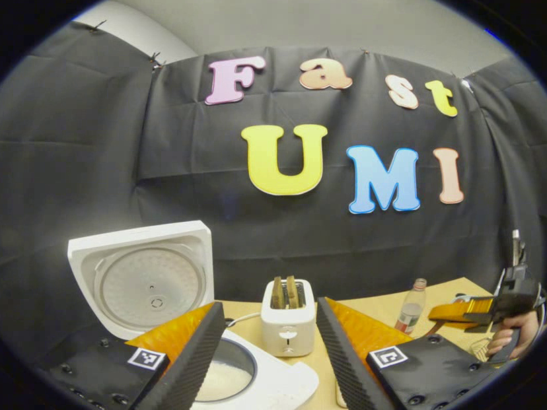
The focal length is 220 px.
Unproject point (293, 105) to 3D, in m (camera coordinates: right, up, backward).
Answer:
(0.093, 0.511, -0.853)

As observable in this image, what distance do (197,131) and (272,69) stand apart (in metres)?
0.514

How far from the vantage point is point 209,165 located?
865 mm

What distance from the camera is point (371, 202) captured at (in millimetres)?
838

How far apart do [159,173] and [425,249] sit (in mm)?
1331

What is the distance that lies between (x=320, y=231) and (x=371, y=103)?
732 millimetres

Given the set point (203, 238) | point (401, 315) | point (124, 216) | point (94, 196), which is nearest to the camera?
point (203, 238)

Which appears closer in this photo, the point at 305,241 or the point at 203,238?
the point at 203,238

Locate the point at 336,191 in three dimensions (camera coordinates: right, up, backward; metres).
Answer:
(0.264, 0.067, -0.855)

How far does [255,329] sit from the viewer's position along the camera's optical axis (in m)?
0.603

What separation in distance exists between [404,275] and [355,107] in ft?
3.072

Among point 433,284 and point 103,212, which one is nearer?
point 103,212

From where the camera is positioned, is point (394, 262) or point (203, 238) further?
point (394, 262)

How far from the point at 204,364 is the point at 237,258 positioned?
2.687ft

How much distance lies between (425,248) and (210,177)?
3.541 feet

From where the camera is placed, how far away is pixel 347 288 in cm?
87.1

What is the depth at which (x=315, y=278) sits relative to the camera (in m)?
0.877

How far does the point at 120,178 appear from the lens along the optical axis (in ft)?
2.459

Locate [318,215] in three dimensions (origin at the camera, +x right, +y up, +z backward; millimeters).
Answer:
(186, -49, -864)

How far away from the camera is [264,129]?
0.852m

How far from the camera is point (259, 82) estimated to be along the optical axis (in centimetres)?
85.4

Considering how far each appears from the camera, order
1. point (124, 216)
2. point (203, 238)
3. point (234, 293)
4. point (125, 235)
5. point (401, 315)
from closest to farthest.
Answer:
point (125, 235) < point (203, 238) < point (401, 315) < point (124, 216) < point (234, 293)

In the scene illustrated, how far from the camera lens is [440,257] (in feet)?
2.669
